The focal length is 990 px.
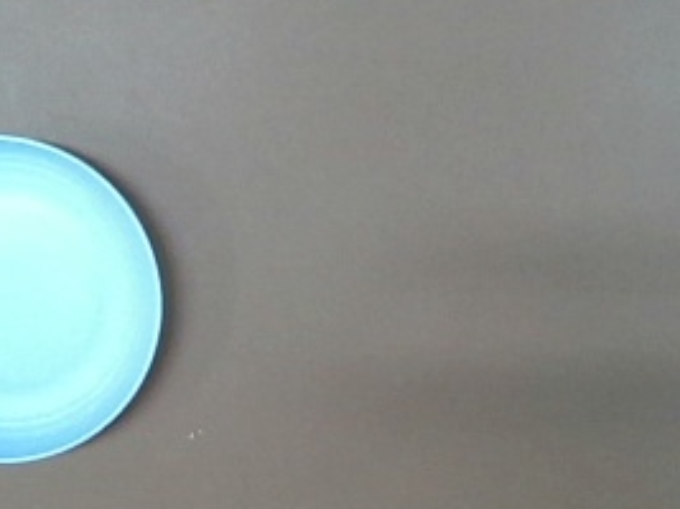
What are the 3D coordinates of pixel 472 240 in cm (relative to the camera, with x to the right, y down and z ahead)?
(8.0, -0.9, 60.8)

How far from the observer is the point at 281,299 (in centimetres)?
60.6

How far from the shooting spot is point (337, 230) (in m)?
0.60

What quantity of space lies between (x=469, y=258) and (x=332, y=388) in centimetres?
11.6

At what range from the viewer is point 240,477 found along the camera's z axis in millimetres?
617

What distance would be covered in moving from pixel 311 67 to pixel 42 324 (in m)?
0.23

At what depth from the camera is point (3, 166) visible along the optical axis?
0.58 metres

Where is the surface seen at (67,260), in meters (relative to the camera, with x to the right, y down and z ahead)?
(-0.166, 0.004, 0.592)

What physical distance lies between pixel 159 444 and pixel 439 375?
0.590 ft

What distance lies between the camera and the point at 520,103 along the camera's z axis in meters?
0.60

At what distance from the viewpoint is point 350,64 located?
1.945ft

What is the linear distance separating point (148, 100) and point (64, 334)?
152mm

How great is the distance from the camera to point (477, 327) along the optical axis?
24.14 inches

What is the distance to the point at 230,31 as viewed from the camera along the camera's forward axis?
0.59 metres

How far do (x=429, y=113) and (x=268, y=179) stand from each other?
0.10 metres

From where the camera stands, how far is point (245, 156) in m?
0.60

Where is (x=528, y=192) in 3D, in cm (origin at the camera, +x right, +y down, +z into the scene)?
(11.3, -3.8, 60.6)

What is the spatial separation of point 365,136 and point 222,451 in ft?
0.70
